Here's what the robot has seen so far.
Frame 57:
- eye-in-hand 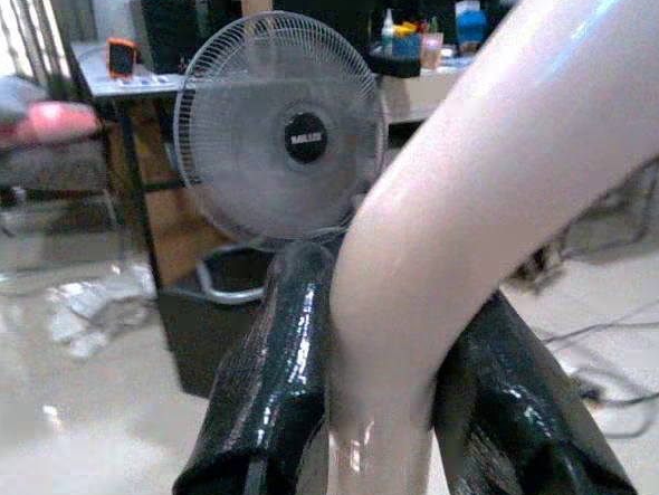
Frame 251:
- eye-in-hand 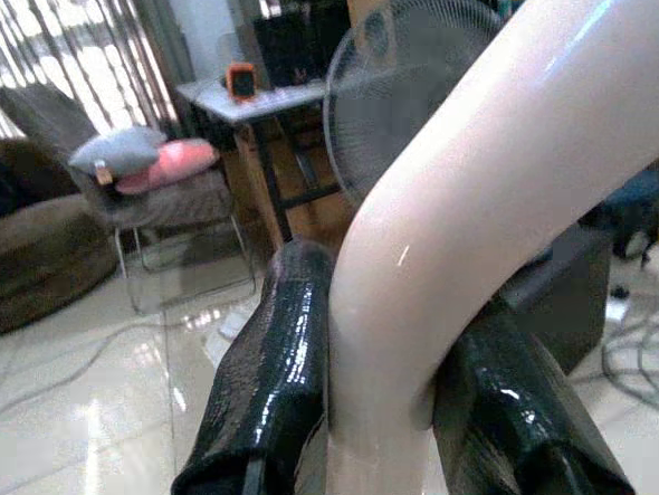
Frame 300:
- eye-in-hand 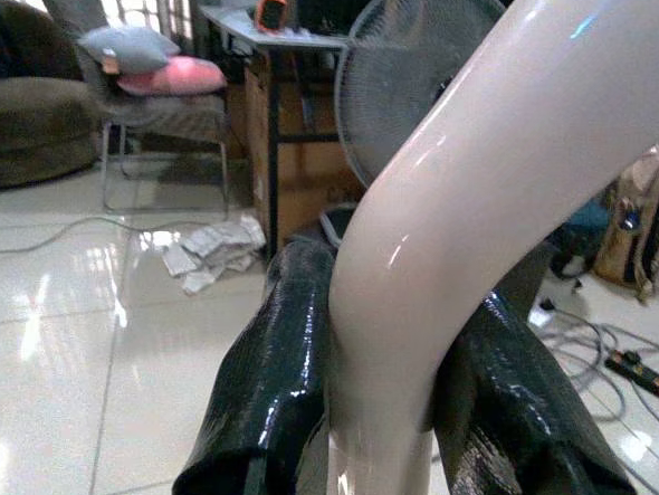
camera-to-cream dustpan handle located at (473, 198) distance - 2.3 inches
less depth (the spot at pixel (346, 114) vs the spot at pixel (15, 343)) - the spot at pixel (346, 114)
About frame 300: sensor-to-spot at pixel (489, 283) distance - 2.4 inches
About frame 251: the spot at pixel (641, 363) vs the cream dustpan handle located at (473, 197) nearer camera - the cream dustpan handle located at (473, 197)
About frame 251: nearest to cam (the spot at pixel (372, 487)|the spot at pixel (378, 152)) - the spot at pixel (372, 487)
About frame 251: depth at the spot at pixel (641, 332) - 39.1 inches
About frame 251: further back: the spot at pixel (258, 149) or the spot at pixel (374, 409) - the spot at pixel (258, 149)
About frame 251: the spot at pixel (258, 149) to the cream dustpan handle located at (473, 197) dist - 35.0 inches
